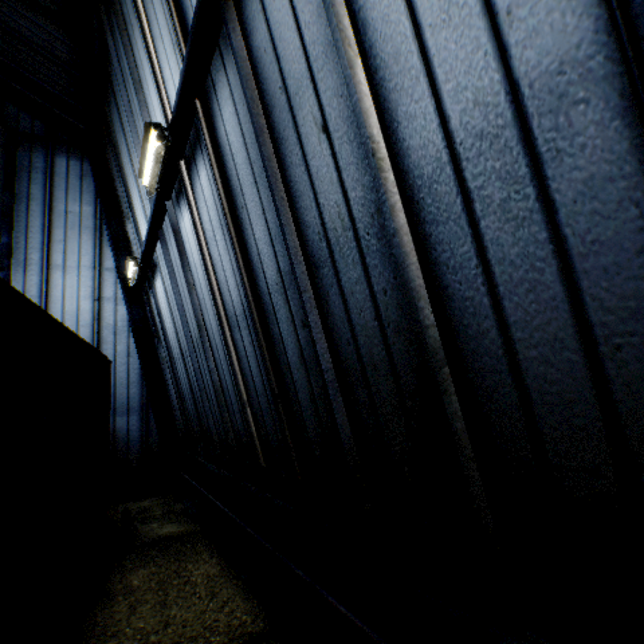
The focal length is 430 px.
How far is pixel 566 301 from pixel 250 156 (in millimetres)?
3516

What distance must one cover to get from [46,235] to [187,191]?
8.95 meters

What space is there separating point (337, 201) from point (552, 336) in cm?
185

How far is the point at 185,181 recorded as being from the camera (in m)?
6.50

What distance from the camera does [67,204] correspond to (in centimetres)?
1348

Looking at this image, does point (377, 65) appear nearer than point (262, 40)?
Yes

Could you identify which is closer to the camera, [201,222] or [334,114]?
[334,114]

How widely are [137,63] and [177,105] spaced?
11.8 feet

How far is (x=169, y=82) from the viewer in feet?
20.7

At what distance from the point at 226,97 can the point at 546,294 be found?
4.07 m

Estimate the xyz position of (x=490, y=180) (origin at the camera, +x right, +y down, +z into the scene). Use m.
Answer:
(0.80, -0.67, 1.97)

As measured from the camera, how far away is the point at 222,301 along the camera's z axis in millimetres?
6389

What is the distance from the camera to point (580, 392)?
5.86ft

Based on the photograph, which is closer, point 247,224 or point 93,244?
point 247,224

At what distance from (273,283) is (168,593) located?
14.6 ft

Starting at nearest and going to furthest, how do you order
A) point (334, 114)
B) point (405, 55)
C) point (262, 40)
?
point (405, 55), point (334, 114), point (262, 40)

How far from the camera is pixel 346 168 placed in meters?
2.96

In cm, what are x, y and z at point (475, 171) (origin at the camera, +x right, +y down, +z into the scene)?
(75, -73, 203)

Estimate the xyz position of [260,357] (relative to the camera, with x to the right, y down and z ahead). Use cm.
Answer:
(-74, 44, 540)

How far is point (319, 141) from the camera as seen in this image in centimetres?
319

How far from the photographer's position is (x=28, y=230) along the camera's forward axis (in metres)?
12.9

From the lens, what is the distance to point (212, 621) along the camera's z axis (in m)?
4.95

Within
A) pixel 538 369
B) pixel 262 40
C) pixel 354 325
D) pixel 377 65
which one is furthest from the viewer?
pixel 262 40
